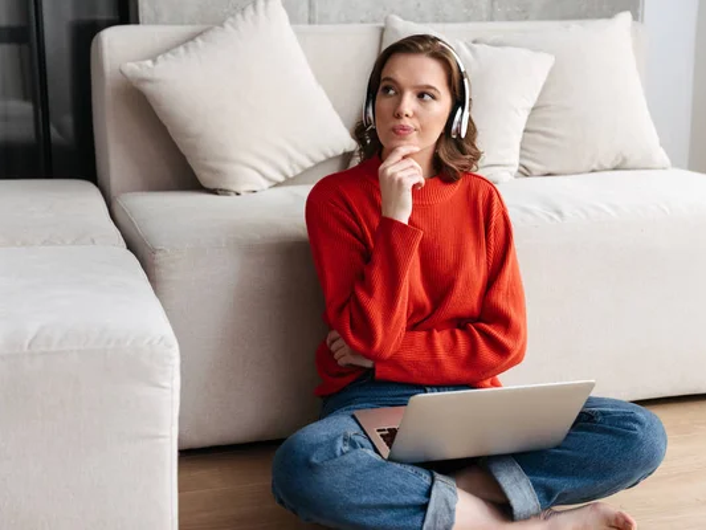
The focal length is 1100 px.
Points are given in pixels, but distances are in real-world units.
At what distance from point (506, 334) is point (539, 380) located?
1.58ft

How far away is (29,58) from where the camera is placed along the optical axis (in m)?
2.92

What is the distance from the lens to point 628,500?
1895 millimetres

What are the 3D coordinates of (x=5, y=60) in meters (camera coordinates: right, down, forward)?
(-0.91, -0.54, 2.90)

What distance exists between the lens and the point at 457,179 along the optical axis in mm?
1814

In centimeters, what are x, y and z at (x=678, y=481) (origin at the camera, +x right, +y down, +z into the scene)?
(59, 39, 197)

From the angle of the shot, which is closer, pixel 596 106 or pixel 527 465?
pixel 527 465

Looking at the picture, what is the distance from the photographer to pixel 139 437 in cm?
143

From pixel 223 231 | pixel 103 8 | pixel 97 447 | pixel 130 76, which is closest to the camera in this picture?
pixel 97 447

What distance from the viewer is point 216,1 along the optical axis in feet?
9.38

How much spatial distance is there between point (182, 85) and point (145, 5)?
52 cm

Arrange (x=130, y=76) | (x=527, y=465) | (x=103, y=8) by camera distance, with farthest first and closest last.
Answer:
(x=103, y=8) → (x=130, y=76) → (x=527, y=465)

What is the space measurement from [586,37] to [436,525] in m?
1.59

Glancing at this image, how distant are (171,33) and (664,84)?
170 cm

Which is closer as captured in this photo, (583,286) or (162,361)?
(162,361)

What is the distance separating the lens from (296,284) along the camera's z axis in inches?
79.3

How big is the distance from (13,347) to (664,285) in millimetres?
1376

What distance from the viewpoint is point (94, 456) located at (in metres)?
1.42

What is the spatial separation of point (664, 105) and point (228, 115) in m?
1.70

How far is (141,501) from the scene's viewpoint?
1440mm

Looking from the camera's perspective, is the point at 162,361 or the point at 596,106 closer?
the point at 162,361

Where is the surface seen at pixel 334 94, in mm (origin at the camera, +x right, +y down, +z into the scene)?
(-45, -412, 2659)

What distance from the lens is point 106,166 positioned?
2536 mm
